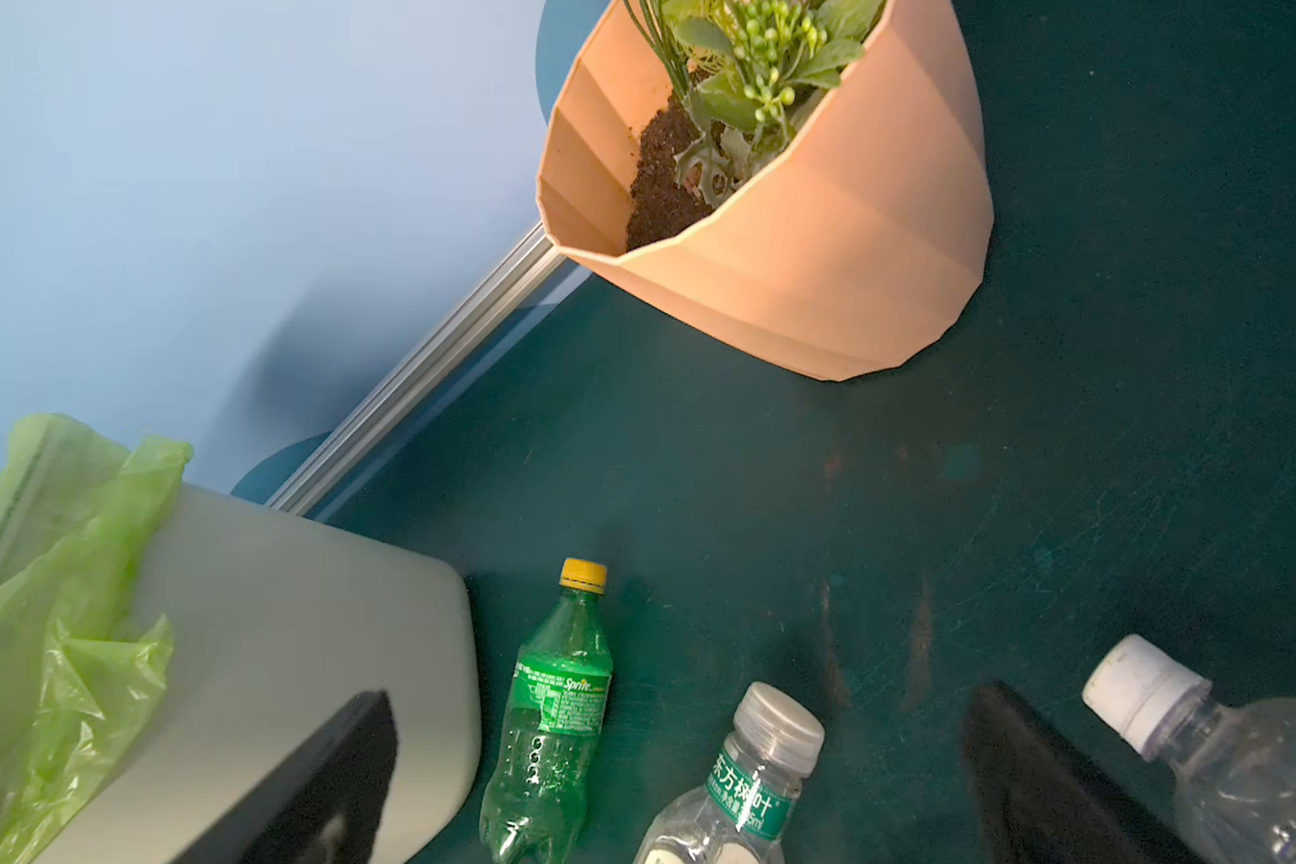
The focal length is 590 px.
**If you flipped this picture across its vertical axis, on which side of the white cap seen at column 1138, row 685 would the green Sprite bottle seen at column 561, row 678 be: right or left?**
right

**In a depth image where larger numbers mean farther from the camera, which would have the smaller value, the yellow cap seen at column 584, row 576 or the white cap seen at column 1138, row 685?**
the white cap

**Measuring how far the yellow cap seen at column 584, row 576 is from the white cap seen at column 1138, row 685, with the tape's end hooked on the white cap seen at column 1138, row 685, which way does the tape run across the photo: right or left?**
left

